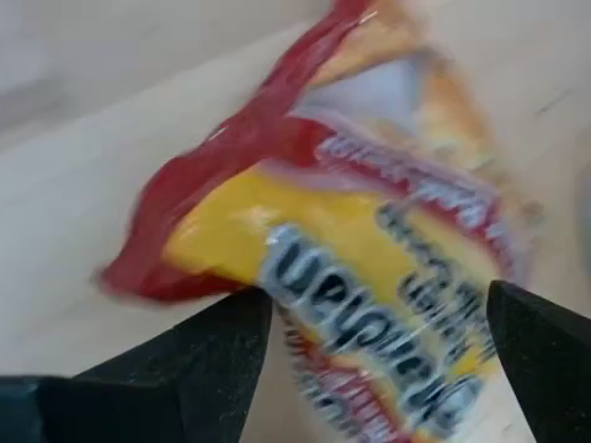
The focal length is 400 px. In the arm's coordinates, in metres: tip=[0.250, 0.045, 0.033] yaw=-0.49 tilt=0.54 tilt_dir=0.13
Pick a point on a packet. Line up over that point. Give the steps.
Packet: at (341, 203)
Spot straight below the gripper: (377, 294)
Offset right in the picture: about -0.013 m
Offset up in the picture: about 0.025 m
Picture right, in the arm's axes = (cos(yaw), sin(yaw)) = (cos(-0.49), sin(-0.49)) = (0.882, -0.471)
Picture up, in the arm's axes = (-sin(yaw), cos(yaw)) = (0.471, 0.882)
Move = offset right * picture right + offset up * picture up = -0.013 * (0.882, -0.471) + 0.025 * (0.471, 0.882) = (0.000, 0.028) m
Goal = tip + move = (0.250, 0.045) + (0.000, 0.028) = (0.250, 0.073) m
Length of the move = sqrt(0.000^2 + 0.028^2) = 0.028 m
Lined up before the move (within 0.02 m)? 0.028 >= 0.02, so no
